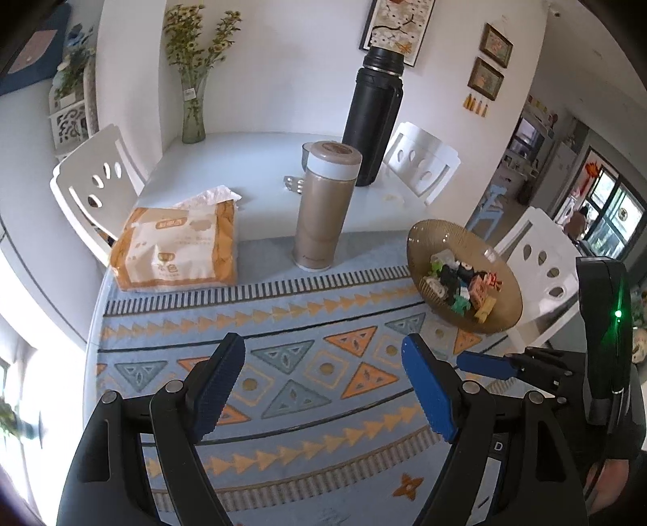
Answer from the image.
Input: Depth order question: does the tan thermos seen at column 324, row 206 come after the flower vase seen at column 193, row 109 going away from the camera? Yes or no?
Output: no
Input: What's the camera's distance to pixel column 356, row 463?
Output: ~22.0 cm
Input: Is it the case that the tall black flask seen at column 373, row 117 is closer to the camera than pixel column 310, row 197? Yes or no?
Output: no
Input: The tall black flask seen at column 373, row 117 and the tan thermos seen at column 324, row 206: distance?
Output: ~35.3 cm
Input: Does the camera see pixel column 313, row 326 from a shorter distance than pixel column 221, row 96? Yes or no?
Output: yes
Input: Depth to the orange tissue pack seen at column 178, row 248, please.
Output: ~29.6 cm
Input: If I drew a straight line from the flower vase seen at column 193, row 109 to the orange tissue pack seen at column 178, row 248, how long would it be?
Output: ~68.9 cm
